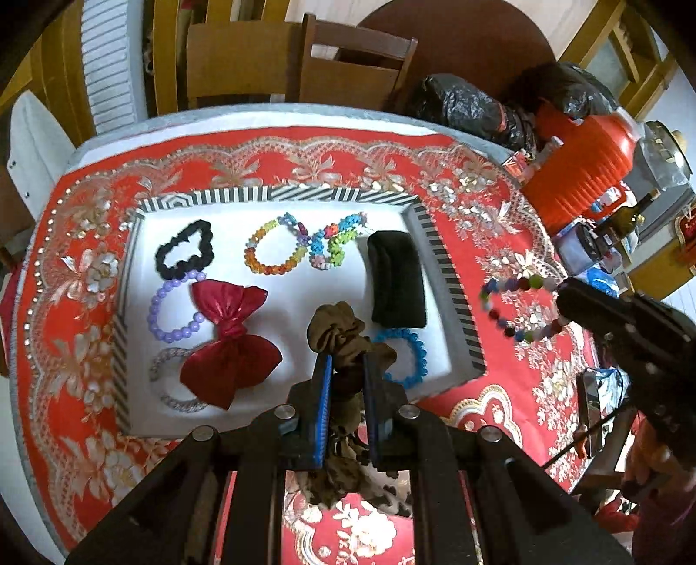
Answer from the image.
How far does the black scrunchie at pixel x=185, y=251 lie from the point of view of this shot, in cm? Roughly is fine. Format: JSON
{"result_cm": 23}
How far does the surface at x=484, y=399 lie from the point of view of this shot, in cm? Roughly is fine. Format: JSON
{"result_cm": 26}
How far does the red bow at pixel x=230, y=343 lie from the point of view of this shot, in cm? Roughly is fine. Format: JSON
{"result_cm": 19}
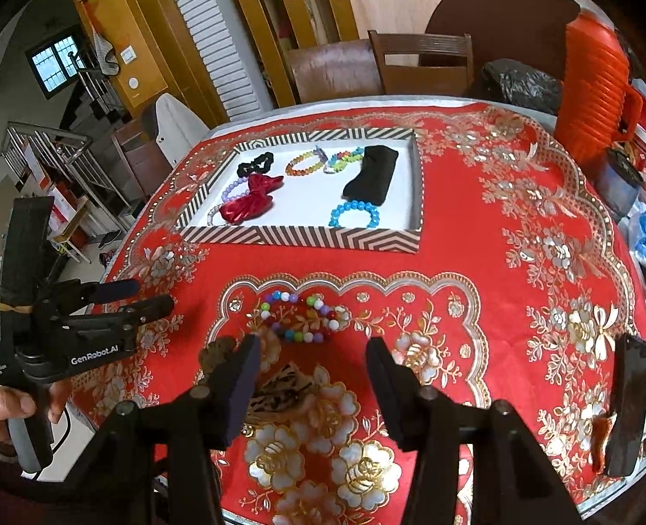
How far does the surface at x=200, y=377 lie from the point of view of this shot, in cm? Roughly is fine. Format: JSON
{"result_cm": 23}
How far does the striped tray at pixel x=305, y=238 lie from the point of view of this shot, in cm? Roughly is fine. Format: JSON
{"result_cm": 29}
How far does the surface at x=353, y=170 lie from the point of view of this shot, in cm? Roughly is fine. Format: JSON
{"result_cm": 38}
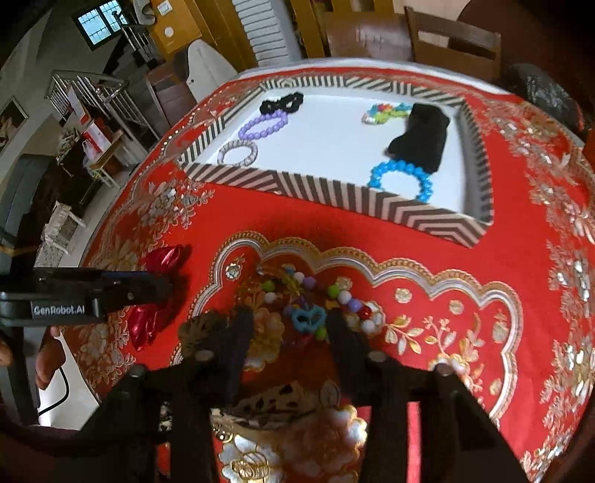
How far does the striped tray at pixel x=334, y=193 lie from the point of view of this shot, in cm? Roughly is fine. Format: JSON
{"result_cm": 17}
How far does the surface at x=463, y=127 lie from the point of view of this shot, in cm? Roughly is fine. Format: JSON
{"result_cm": 19}
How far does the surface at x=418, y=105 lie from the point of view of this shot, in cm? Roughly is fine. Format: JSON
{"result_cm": 19}
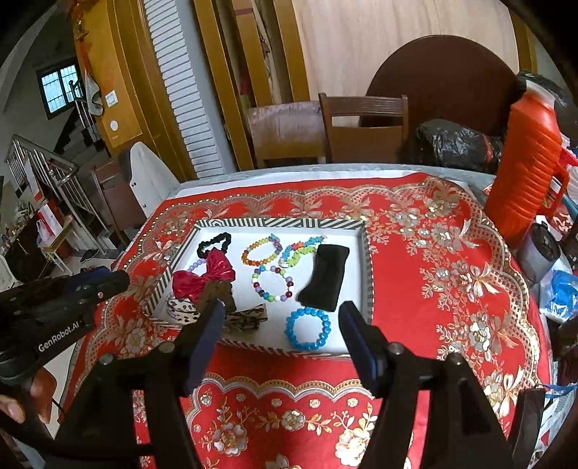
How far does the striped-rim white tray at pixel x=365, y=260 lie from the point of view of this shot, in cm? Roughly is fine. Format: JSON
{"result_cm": 32}
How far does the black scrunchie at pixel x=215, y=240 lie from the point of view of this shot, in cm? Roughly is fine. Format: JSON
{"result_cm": 43}
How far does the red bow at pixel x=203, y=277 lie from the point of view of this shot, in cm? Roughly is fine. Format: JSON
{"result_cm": 34}
